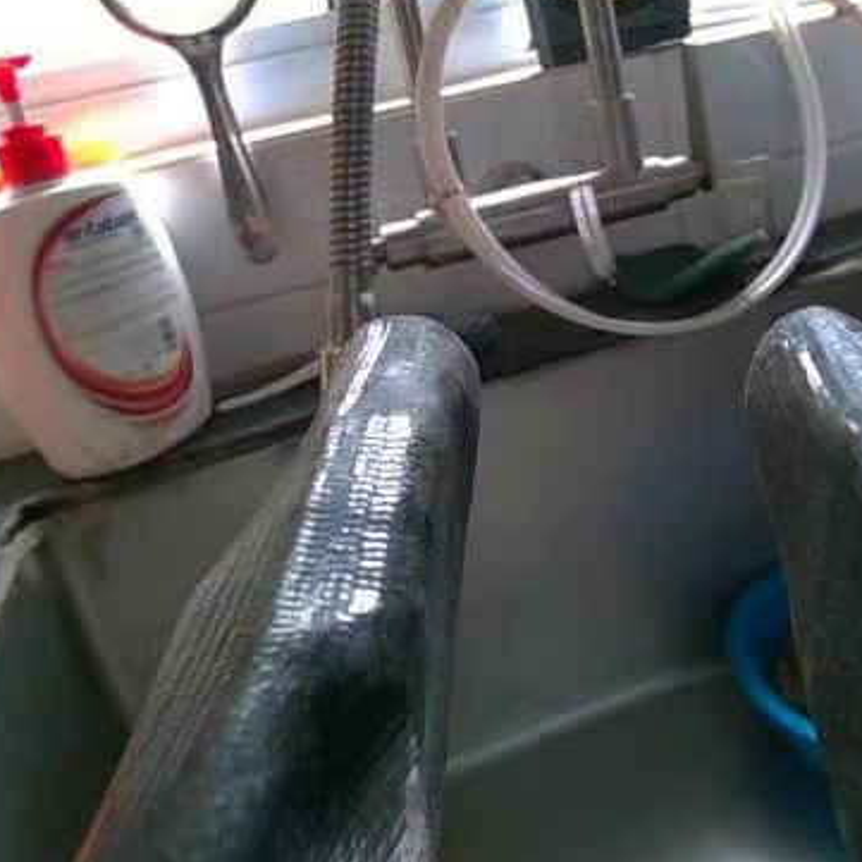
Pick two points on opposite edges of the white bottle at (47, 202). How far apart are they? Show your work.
Actual span ≈ 18.4 cm
Edges: (0, 59), (135, 465)
Apparent span = √((135 - 0)² + (465 - 59)²) = 428 px
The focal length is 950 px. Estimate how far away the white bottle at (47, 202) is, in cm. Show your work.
Distance = focal length × actual span / apparent span = 950 × 18.4 / 428 = 40.8 cm
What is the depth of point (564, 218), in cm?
47.4
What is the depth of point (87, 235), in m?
0.415
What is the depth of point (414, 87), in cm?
45.0
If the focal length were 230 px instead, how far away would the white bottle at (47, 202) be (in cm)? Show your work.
Distance = focal length × actual span / apparent span = 230 × 18.4 / 428 = 9.9 cm
